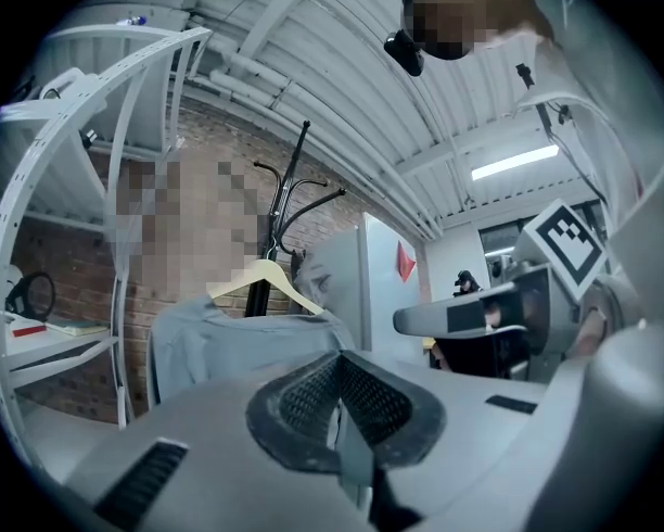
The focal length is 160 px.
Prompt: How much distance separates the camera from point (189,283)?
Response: 63.8 cm.

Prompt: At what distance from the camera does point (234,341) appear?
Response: 27.9 cm.

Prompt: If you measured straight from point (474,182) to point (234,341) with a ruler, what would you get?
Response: 313.0 cm.

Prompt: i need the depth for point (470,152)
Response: 137.2 cm.

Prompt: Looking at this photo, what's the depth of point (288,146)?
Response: 120.5 cm.

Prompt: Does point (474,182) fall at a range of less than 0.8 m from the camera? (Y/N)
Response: N.

